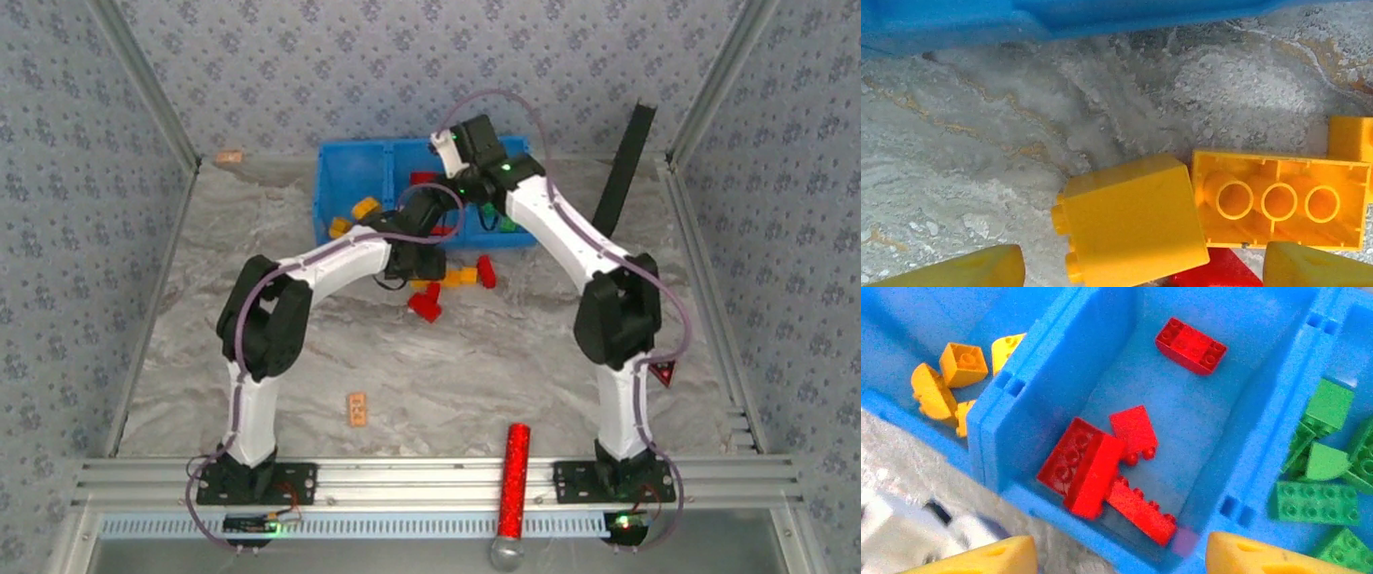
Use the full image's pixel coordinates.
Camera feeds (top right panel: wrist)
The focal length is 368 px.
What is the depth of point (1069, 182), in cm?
13.1
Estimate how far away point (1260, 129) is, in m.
0.145
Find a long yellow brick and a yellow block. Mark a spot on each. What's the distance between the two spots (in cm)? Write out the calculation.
Long yellow brick: pixel (1279, 201), depth ≈ 12.7 cm
Yellow block: pixel (1127, 222), depth ≈ 10.8 cm
Gap in the image plane ≈ 5.2 cm
Depth gap = 12.7 − 10.8 = 1.9 cm
Straight-line distance = √(gap in the image plane² + depth gap²) = √(5.2² + 1.9²) = 5.5 cm
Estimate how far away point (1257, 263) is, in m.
0.148
